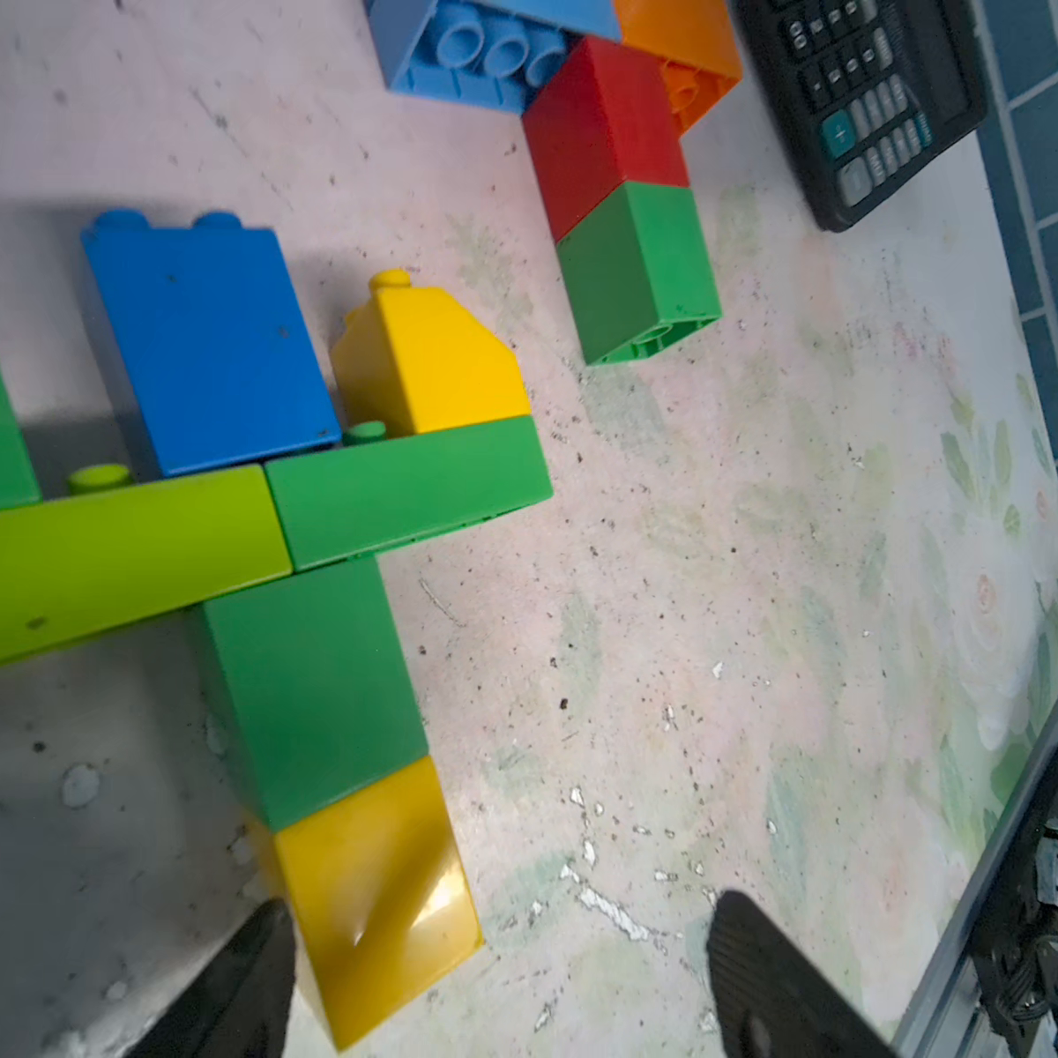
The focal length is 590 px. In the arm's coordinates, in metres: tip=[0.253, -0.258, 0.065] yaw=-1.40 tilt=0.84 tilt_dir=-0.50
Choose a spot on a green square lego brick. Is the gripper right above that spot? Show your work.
Green square lego brick: at (631, 258)
Going straight down, the gripper lands at: (427, 861)
Gap right in the image ≈ 0.060 m
Gap up in the image ≈ 0.144 m
Image right, in the arm's axes = (cos(yaw), sin(yaw)) = (cos(-1.40), sin(-1.40)) = (0.170, -0.985)
Image up, in the arm's axes = (-sin(yaw), cos(yaw)) = (0.985, 0.170)
Move = gap right · image right + gap up · image up = 0.060 · (0.170, -0.985) + 0.144 · (0.985, 0.170) = (0.152, -0.035) m
New position = tip + move = (0.253, -0.258) + (0.152, -0.035) = (0.405, -0.293) m
Distance to move = √(0.152² + (-0.035)²) = 0.156 m
Lined up (within 0.02 m)? 0.156 ≥ 0.02, so no
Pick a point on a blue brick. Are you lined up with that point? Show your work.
Blue brick: at (208, 358)
Going straight down, the gripper lands at: (427, 861)
Gap right in the image ≈ -0.045 m
Gap up in the image ≈ 0.084 m
Image right, in the arm's axes = (cos(yaw), sin(yaw)) = (cos(-1.40), sin(-1.40)) = (0.170, -0.985)
Image up, in the arm's axes = (-sin(yaw), cos(yaw)) = (0.985, 0.170)
Move = gap right · image right + gap up · image up = -0.045 · (0.170, -0.985) + 0.084 · (0.985, 0.170) = (0.075, 0.059) m
New position = tip + move = (0.253, -0.258) + (0.075, 0.059) = (0.328, -0.199) m
Distance to move = √(0.075² + 0.059²) = 0.095 m
Lined up (within 0.02 m)? 0.095 ≥ 0.02, so no
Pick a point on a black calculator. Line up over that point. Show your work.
Black calculator: at (867, 68)
Going straight down, the gripper lands at: (427, 861)
Gap right in the image ≈ 0.230 m
Gap up in the image ≈ 0.305 m
Image right, in the arm's axes = (cos(yaw), sin(yaw)) = (cos(-1.40), sin(-1.40)) = (0.170, -0.985)
Image up, in the arm's axes = (-sin(yaw), cos(yaw)) = (0.985, 0.170)
Move = gap right · image right + gap up · image up = 0.230 · (0.170, -0.985) + 0.305 · (0.985, 0.170) = (0.340, -0.175) m
New position = tip + move = (0.253, -0.258) + (0.340, -0.175) = (0.593, -0.433) m
Distance to move = √(0.340² + (-0.175)²) = 0.382 m
Already lined up (within 0.02 m)? 0.382 ≥ 0.02, so no
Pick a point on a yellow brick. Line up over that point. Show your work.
Yellow brick: at (426, 372)
Going straight down, the gripper lands at: (427, 861)
Gap right in the image ≈ -0.004 m
Gap up in the image ≈ 0.093 m
Image right, in the arm's axes = (cos(yaw), sin(yaw)) = (cos(-1.40), sin(-1.40)) = (0.170, -0.985)
Image up, in the arm's axes = (-sin(yaw), cos(yaw)) = (0.985, 0.170)
Move = gap right · image right + gap up · image up = -0.004 · (0.170, -0.985) + 0.093 · (0.985, 0.170) = (0.091, 0.020) m
New position = tip + move = (0.253, -0.258) + (0.091, 0.020) = (0.344, -0.238) m
Distance to move = √(0.091² + 0.020²) = 0.093 m
Already lined up (within 0.02 m)? 0.093 ≥ 0.02, so no
